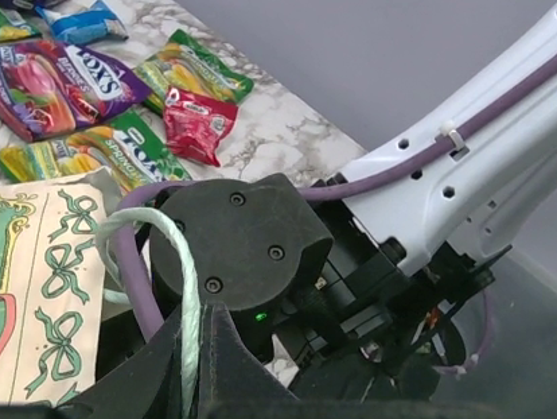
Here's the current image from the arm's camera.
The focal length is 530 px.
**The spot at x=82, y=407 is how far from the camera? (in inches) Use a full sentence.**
From the viewpoint of this photo, the spot at x=82, y=407 is 2.8 inches away.

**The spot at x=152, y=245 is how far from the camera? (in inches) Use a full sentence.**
From the viewpoint of this photo, the spot at x=152, y=245 is 7.3 inches away.

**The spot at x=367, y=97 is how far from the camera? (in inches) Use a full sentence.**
From the viewpoint of this photo, the spot at x=367, y=97 is 32.7 inches away.

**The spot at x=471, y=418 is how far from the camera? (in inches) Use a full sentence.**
From the viewpoint of this photo, the spot at x=471, y=418 is 1.3 inches away.

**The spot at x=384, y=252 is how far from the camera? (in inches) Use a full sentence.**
From the viewpoint of this photo, the spot at x=384, y=252 is 10.5 inches away.

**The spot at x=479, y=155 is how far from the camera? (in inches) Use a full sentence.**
From the viewpoint of this photo, the spot at x=479, y=155 is 10.5 inches away.

